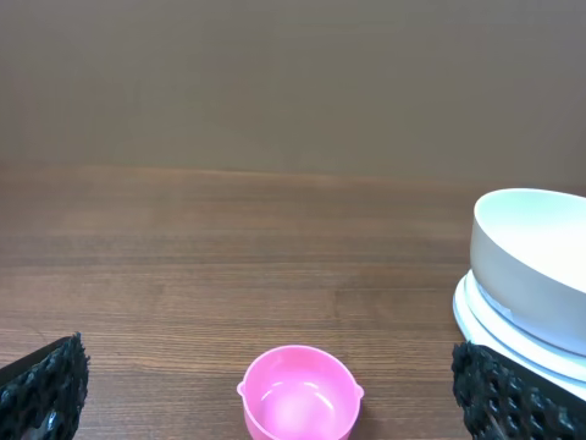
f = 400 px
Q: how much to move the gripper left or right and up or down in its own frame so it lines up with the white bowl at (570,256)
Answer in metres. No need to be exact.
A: Right 0.27 m / down 0.12 m
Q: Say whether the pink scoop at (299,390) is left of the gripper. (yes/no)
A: No
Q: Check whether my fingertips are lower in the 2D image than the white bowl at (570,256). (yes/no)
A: Yes
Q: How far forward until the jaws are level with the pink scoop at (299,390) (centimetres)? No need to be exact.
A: 13 cm
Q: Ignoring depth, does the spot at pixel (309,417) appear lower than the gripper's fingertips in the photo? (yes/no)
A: Yes
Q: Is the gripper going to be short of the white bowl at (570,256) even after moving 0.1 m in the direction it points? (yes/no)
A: Yes
